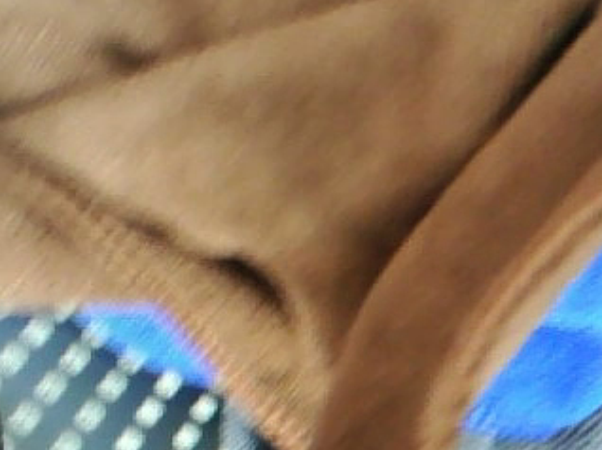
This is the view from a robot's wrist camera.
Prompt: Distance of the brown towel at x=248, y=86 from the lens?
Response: Roughly 6.7 inches

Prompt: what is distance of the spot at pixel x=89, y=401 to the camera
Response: Roughly 8.4 inches

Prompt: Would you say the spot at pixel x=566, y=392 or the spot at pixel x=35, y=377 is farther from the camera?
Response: The spot at pixel x=35, y=377

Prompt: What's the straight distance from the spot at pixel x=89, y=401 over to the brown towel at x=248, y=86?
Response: Roughly 3.4 inches

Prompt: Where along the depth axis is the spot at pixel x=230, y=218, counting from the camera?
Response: Roughly 6.9 inches

